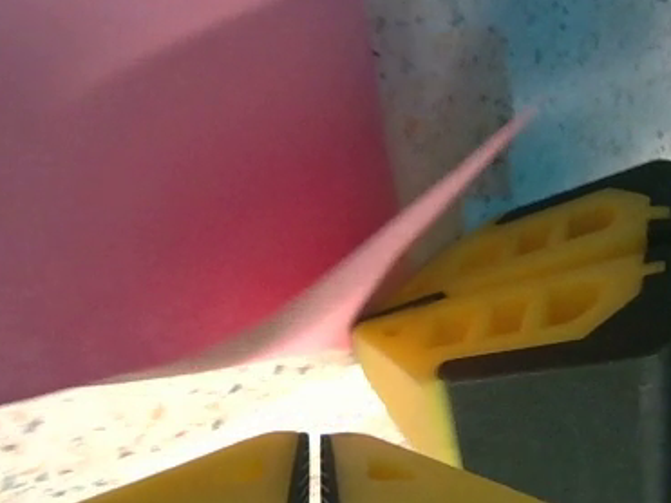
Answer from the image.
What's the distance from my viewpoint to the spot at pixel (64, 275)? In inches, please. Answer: 4.4in
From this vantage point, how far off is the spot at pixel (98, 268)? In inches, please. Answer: 4.5in
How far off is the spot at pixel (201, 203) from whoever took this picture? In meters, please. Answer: 0.121m
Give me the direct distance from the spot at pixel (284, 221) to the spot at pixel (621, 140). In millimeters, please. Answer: 99mm
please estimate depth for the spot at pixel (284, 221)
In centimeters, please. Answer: 13.2cm
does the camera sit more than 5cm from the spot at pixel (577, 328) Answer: yes
